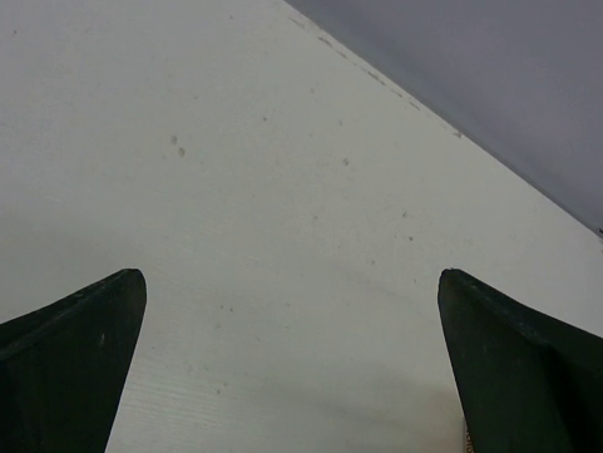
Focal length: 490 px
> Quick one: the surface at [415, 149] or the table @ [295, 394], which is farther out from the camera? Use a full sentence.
Of the table @ [295, 394] and the surface at [415, 149], the more distant from the viewpoint is the surface at [415, 149].
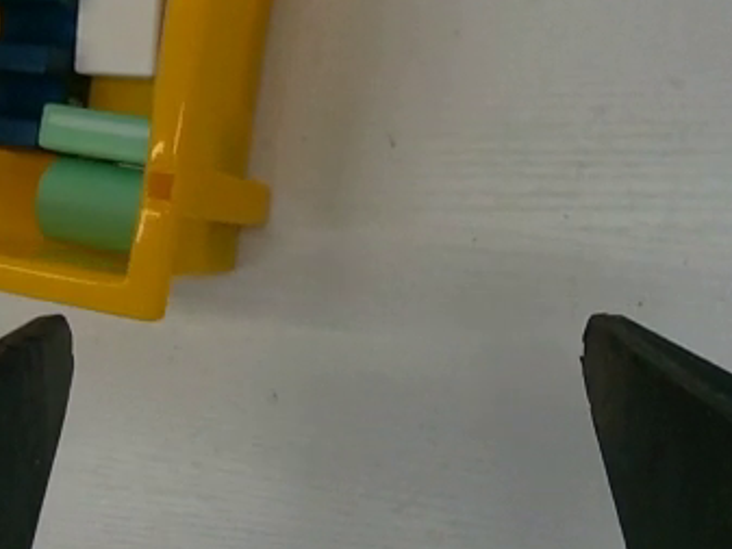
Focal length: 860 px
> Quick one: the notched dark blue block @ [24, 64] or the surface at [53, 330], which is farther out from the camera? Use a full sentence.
Of the surface at [53, 330] and the notched dark blue block @ [24, 64], the more distant from the viewpoint is the notched dark blue block @ [24, 64].
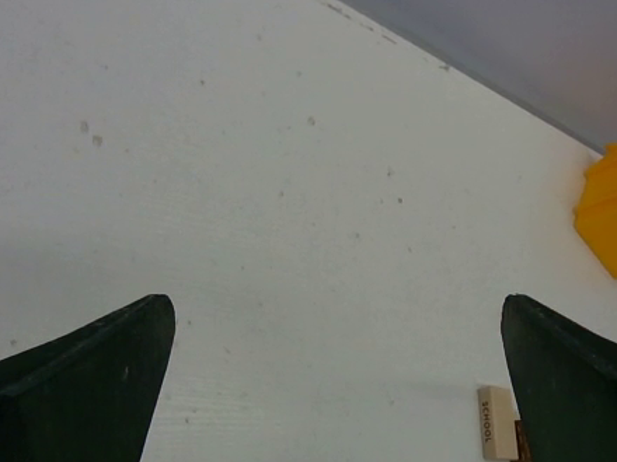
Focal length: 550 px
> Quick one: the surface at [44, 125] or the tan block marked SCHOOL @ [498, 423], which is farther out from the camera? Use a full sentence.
Of the tan block marked SCHOOL @ [498, 423] and the surface at [44, 125], the more distant from the viewpoint is the tan block marked SCHOOL @ [498, 423].
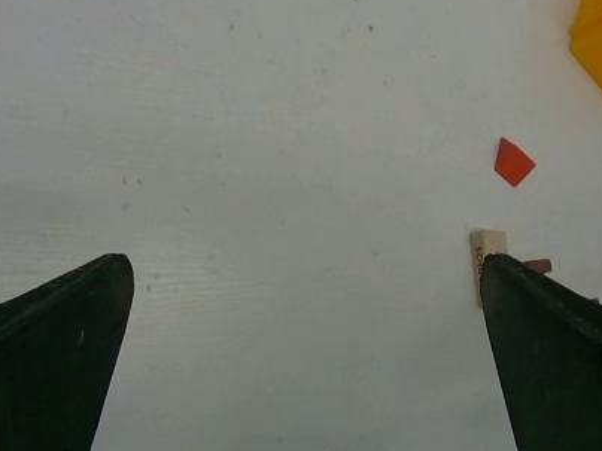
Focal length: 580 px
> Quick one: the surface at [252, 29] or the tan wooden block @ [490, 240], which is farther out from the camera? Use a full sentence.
Of the tan wooden block @ [490, 240] and the surface at [252, 29], the more distant from the viewpoint is the tan wooden block @ [490, 240].
